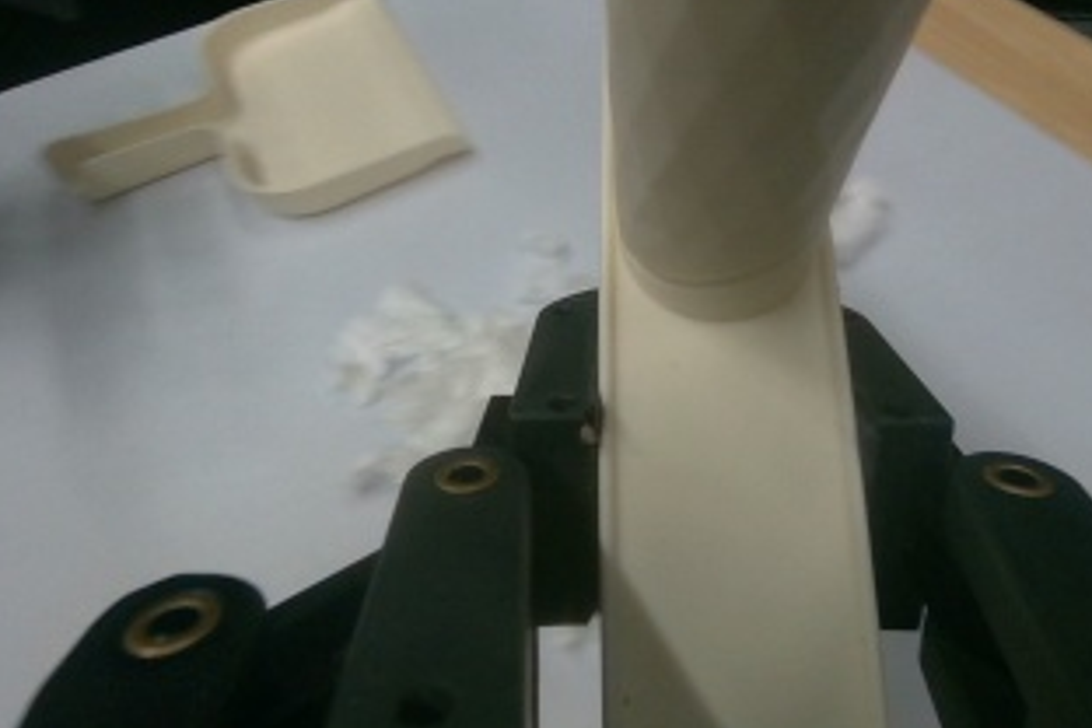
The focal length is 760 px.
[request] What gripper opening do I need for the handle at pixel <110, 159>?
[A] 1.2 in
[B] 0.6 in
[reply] A
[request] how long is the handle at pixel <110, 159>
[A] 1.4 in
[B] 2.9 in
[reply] B
